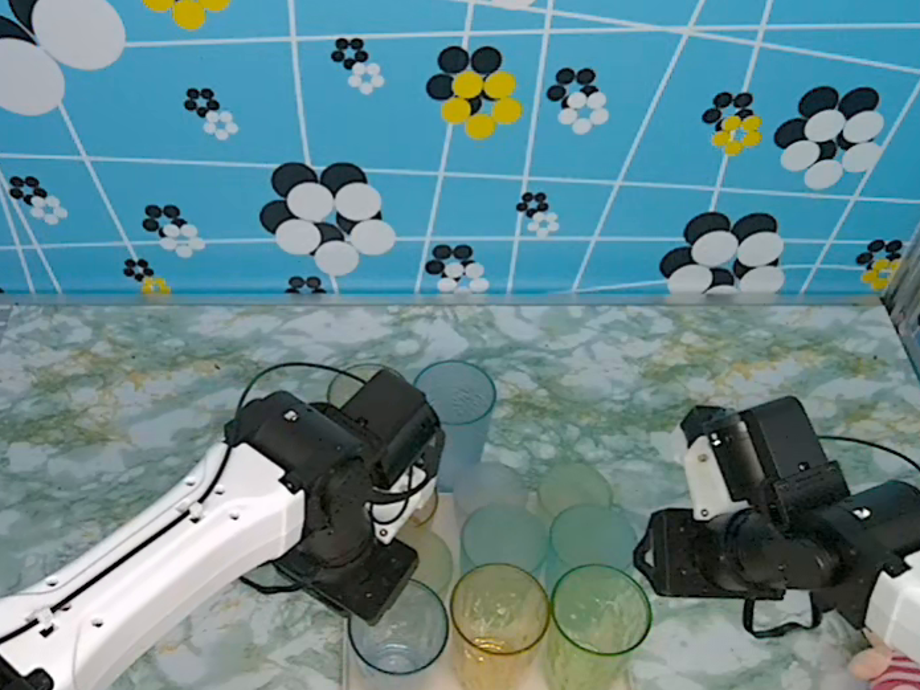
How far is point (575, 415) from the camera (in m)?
1.12
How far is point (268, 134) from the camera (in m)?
1.09
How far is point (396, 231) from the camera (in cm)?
120.7
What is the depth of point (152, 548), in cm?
50.7
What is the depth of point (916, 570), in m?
0.54
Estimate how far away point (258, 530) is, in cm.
54.0
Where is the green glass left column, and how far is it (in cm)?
(593, 605), 83.0 cm
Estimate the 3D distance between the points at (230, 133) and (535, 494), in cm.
52.1
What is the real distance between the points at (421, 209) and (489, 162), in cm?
10.2
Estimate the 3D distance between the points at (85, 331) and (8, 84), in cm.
30.7
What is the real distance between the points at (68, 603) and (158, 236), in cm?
78.8
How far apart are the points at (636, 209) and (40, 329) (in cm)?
74.0
